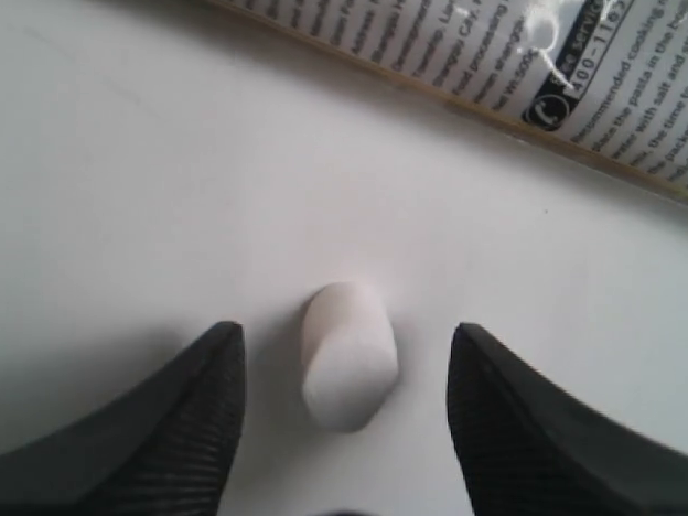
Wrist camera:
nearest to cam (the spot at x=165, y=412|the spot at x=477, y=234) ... The spot at x=165, y=412
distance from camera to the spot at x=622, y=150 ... 11.6 cm
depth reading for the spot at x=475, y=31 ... 10.6 cm
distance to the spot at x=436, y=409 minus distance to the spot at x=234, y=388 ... 3.8 cm
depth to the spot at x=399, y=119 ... 12.8 cm
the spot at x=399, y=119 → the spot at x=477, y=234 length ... 3.4 cm
